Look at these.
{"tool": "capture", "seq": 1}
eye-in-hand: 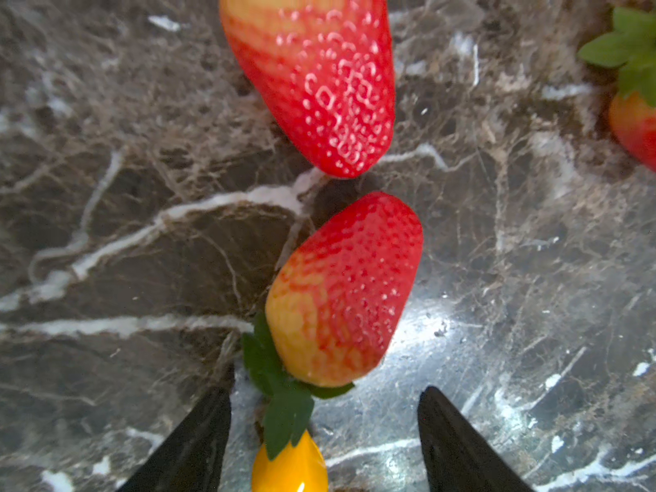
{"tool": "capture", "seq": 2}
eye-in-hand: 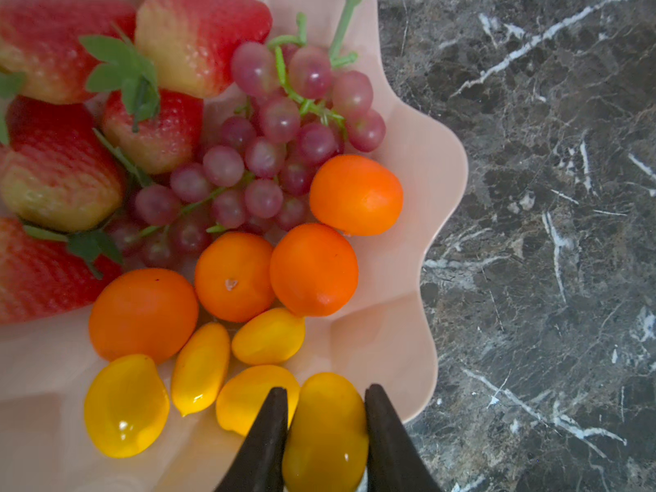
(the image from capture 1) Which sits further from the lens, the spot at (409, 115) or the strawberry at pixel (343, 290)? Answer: the spot at (409, 115)
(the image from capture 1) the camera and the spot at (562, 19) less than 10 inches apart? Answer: yes
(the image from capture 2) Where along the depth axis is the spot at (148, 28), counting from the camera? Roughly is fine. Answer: 4 inches
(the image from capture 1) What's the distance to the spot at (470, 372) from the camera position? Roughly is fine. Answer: 5 inches
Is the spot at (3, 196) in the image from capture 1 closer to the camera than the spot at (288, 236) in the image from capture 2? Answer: yes
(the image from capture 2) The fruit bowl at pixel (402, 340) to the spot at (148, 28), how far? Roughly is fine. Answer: 6 inches
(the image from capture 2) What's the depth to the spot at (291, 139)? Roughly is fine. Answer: 5 inches
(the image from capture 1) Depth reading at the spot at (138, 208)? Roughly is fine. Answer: 3 inches
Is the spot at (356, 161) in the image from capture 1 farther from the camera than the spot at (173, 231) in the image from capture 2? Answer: no
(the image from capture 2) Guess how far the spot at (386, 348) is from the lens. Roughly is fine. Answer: 5 inches
